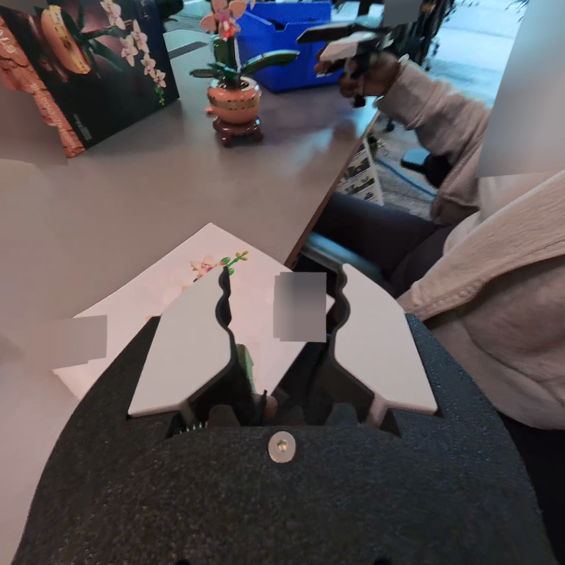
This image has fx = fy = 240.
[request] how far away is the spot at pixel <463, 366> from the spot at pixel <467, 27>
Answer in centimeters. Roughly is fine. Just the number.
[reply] 600
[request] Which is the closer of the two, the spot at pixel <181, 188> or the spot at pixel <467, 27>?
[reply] spot at pixel <181, 188>
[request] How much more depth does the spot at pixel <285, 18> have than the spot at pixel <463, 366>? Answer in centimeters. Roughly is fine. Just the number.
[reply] 29
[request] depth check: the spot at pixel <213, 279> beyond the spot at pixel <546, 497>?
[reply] no
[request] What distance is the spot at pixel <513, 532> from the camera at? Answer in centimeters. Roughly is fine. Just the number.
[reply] 4
